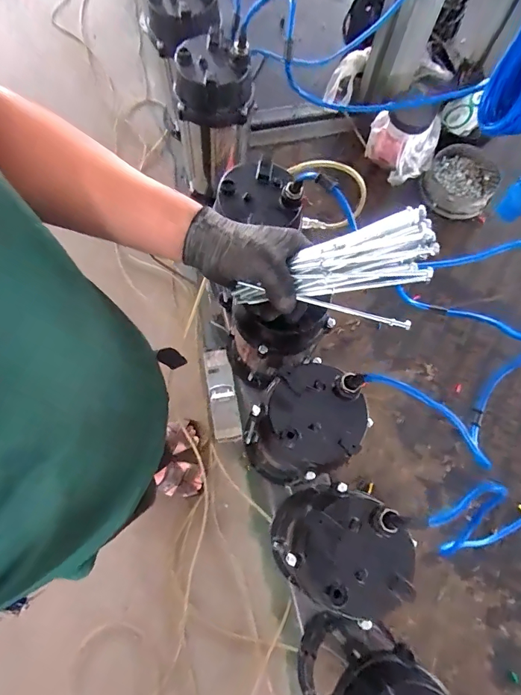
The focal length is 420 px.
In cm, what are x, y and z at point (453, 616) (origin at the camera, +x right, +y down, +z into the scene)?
(28.9, 40.3, 63.2)

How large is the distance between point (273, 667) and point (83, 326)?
1356 mm

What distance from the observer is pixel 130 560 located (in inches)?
54.03

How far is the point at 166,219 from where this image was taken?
0.421 meters

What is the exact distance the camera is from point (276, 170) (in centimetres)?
54.9

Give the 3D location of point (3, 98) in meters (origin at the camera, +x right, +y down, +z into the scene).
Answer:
(-0.233, -0.225, 0.382)

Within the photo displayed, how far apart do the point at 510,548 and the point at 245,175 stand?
26.78 inches

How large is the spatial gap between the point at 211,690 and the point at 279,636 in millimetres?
248

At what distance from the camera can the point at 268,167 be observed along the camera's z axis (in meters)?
0.545

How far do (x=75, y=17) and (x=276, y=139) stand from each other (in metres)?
1.820

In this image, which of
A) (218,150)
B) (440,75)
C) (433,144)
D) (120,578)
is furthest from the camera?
(120,578)

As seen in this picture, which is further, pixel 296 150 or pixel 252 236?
pixel 296 150

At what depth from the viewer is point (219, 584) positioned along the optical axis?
132.1 cm

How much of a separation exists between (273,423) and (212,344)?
1077 millimetres

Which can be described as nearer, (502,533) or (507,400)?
(502,533)

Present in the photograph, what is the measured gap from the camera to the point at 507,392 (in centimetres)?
72.8

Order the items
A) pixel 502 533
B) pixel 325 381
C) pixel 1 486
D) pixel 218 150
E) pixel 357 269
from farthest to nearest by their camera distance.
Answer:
pixel 218 150, pixel 502 533, pixel 325 381, pixel 357 269, pixel 1 486

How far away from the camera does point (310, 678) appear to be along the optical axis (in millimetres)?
572

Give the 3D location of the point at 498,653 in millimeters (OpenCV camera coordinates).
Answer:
(348, 447, 617)

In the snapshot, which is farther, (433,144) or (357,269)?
(433,144)

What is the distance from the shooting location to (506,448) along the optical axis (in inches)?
27.94

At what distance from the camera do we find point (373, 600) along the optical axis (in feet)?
1.312

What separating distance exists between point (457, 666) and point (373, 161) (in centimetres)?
89.4
